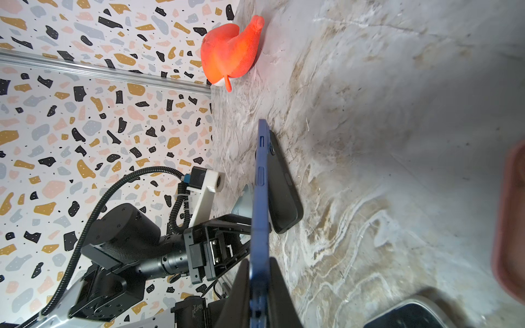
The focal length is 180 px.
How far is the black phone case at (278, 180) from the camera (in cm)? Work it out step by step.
Real span ~ 12.1 cm
Edge pixels: (270, 146), (290, 227)
Apparent span = sqrt((290 - 270)**2 + (227 - 146)**2) = 83 px
Distance = focal length * real span / apparent span = 180 * 12.1 / 83 = 26.2 cm
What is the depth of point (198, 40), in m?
0.64
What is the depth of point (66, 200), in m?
0.64
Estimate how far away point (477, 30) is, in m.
0.10
